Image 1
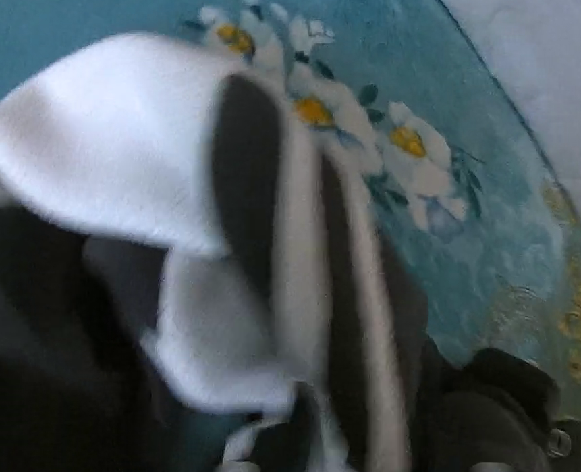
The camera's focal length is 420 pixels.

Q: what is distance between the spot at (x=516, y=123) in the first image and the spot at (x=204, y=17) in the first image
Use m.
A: ~0.317 metres
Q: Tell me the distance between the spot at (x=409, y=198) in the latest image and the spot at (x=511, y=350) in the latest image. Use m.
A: ~0.160 metres
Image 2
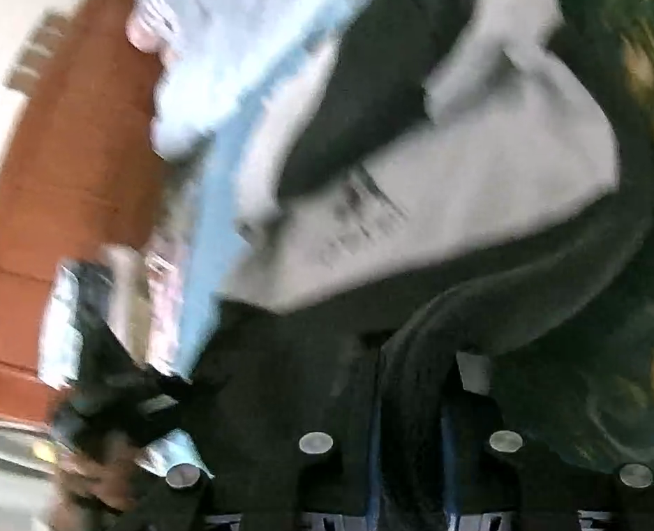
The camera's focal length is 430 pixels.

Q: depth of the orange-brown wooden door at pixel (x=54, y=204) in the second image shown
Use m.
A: ~1.112 metres
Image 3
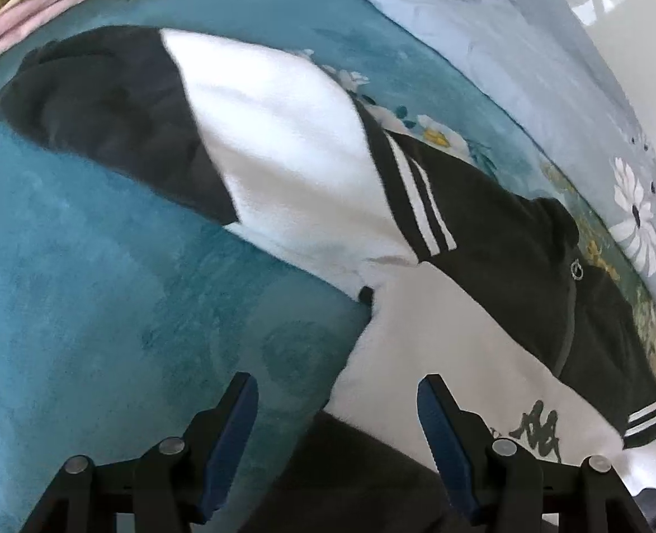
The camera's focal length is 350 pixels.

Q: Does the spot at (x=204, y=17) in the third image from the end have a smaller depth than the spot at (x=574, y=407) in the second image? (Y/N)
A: N
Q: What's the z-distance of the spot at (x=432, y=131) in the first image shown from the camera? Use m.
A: ~0.298 metres
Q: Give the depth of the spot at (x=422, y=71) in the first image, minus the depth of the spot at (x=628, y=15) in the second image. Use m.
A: 0.154 metres
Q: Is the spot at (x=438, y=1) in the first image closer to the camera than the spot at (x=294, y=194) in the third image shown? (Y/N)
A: N
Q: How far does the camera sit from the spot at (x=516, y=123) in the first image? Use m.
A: ~0.368 metres
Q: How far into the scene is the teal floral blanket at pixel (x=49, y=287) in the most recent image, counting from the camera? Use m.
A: ~0.150 metres
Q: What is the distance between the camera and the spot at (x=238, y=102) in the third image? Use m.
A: ~0.213 metres
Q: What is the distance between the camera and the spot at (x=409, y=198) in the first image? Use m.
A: ~0.271 metres
